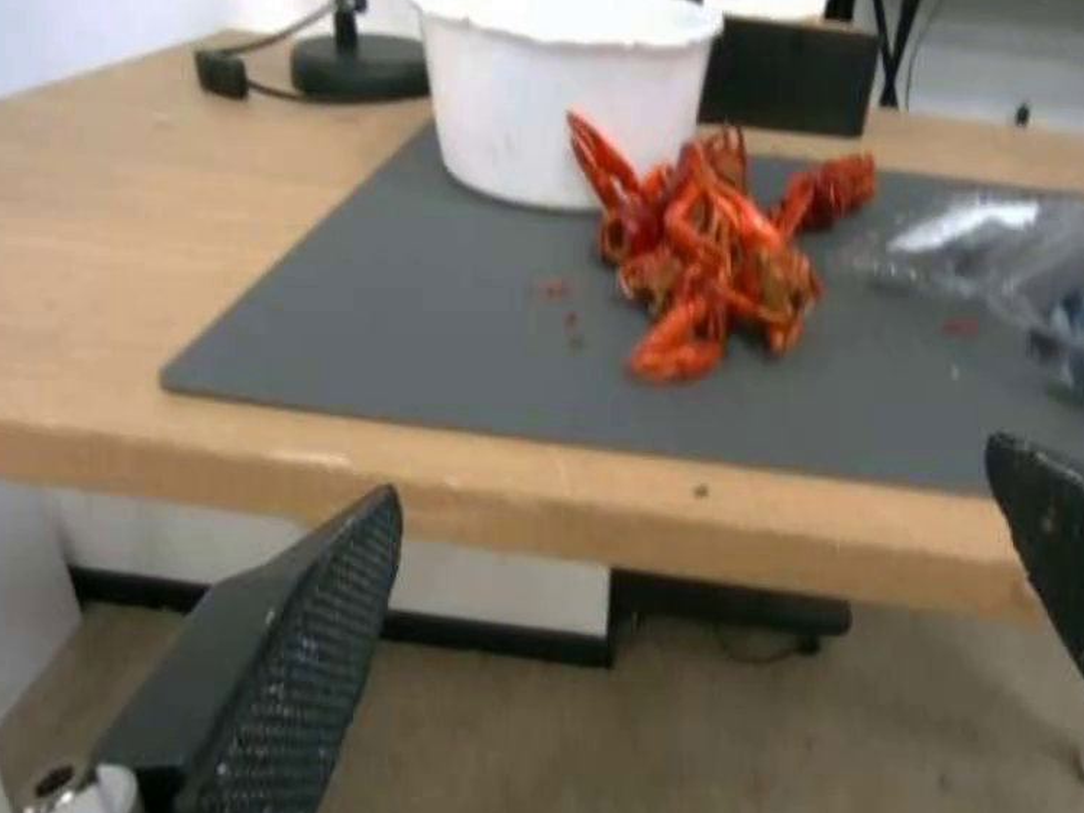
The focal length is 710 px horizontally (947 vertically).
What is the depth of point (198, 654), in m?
0.081
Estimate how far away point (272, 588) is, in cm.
9.0
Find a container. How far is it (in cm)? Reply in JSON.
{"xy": [523, 48], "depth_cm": 42.5}
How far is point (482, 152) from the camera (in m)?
0.471
